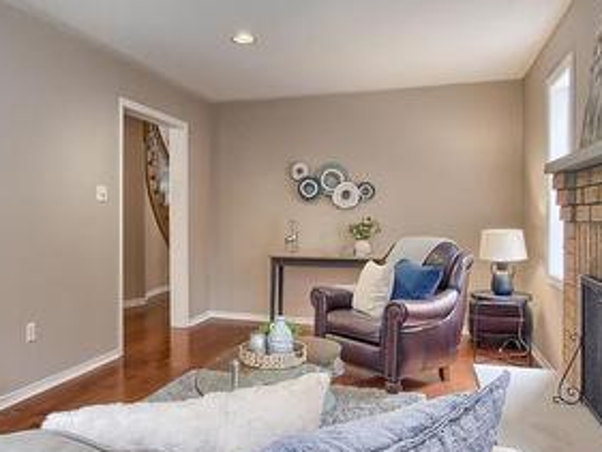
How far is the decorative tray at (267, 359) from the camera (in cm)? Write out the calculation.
Edge pixels: (237, 356), (306, 356)
Actual span ~ 31.6 cm
Span in pixels = 306 - 237 = 69 px
Focal length ~ 520 px
Distance from the camera = focal length * actual span / span in pixels = 520 * 31.6 / 69 = 238.1 cm
